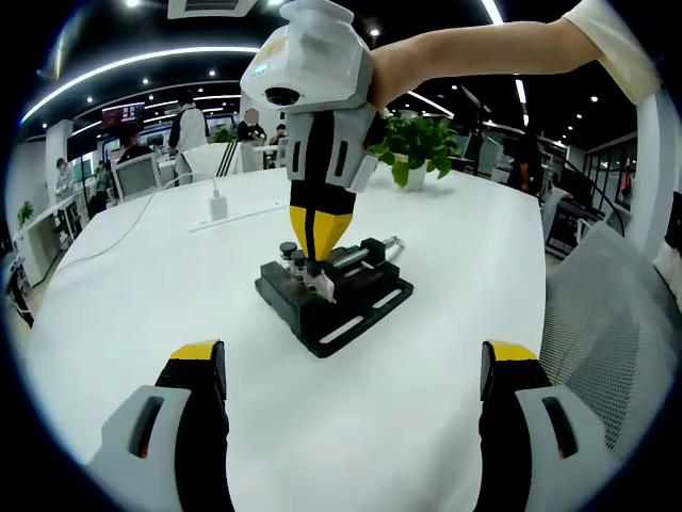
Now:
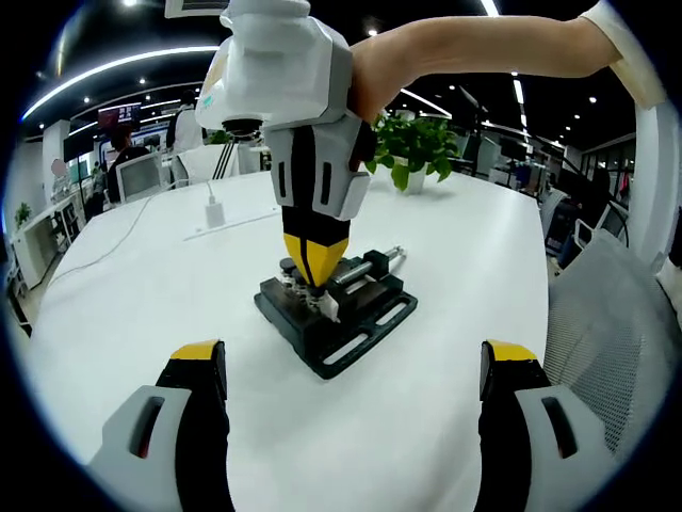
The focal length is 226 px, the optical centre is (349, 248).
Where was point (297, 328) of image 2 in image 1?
[295, 306]
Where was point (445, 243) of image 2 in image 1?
[443, 236]
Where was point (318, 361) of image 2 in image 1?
[314, 340]
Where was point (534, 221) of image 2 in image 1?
[535, 219]
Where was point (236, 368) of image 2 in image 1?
[234, 347]
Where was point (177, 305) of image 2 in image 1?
[180, 290]
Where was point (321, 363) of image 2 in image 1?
[317, 342]
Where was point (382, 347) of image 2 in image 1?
[377, 329]
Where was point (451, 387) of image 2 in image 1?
[445, 369]
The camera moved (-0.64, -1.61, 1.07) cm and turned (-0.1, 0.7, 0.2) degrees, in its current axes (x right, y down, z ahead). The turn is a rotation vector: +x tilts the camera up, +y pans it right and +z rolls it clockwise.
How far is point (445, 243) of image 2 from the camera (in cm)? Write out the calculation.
Same point in image 1: (443, 236)
Lens distortion: too large to triangulate
Depth by eye: about 42.5 cm
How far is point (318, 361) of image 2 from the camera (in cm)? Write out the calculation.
Same point in image 1: (314, 340)
Lens distortion: too large to triangulate
Depth by eye: about 18.0 cm
